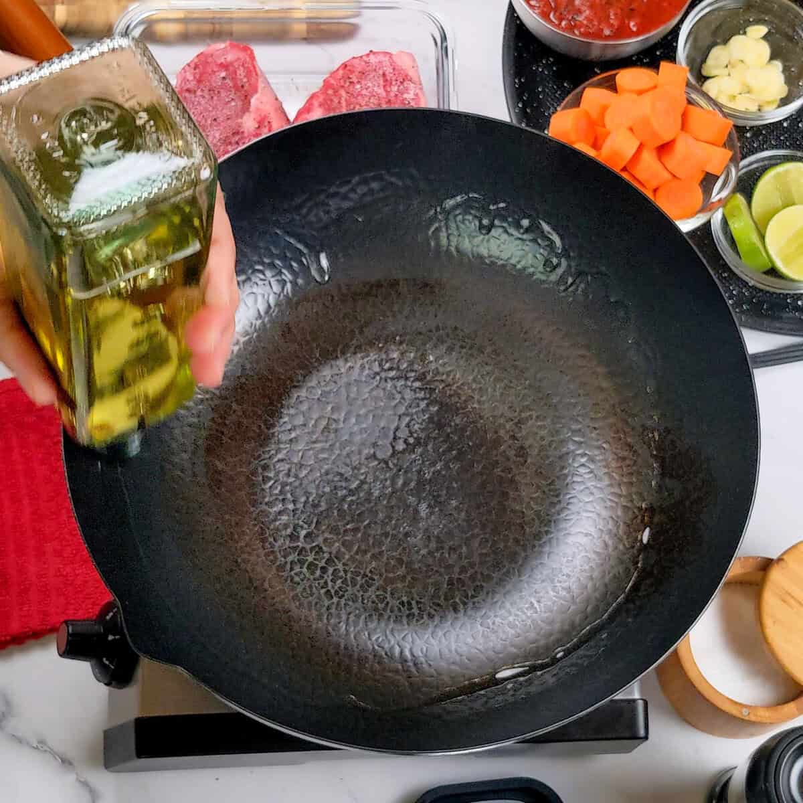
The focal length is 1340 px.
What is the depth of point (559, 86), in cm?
80.9
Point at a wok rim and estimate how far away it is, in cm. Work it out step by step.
Position in the image: (524, 735)
Endpoints: (278, 730), (674, 224)
Size in pixels = √((674 − 278)² + (730 − 224)²) = 643 px
Actual size ≈ 28.5 cm
Depth = focal length × actual size / size in pixels = 1340 × 28.5 / 643 = 59.4 cm
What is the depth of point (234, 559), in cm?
65.5
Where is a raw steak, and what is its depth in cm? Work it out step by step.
Position in the image: (367, 85)
Endpoints: (296, 115), (417, 71)
Size in pixels = √((417 − 296)² + (115 − 71)²) = 129 px
Actual size ≈ 7.4 cm
Depth = focal length × actual size / size in pixels = 1340 × 7.4 / 129 = 76.9 cm
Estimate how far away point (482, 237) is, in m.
0.71
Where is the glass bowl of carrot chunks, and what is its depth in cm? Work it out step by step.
Position in the image: (656, 137)
Endpoints: (577, 87), (733, 187)
Size in pixels = √((733 − 577)² + (187 − 87)²) = 185 px
Actual size ≈ 10.5 cm
Depth = focal length × actual size / size in pixels = 1340 × 10.5 / 185 = 76.1 cm
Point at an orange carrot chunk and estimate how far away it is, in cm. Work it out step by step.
Position in the image: (657, 118)
Endpoints: (650, 147), (662, 89)
Size in pixels = √((662 − 650)² + (147 − 89)²) = 59 px
Actual size ≈ 3.3 cm
Depth = focal length × actual size / size in pixels = 1340 × 3.3 / 59 = 74.9 cm
